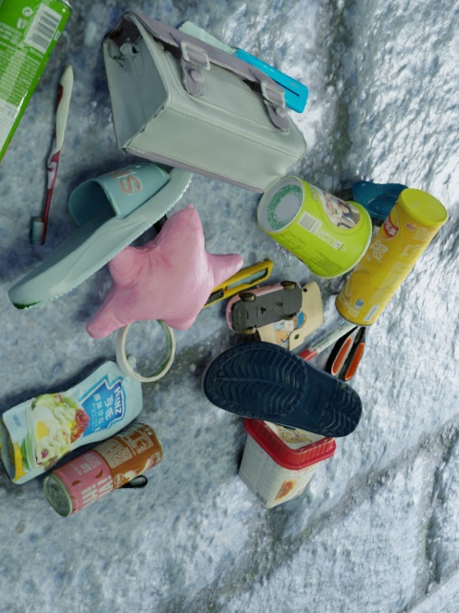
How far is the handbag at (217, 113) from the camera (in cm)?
87.5
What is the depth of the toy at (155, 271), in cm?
96.4
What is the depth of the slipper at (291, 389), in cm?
118.6
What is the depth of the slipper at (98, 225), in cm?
86.9
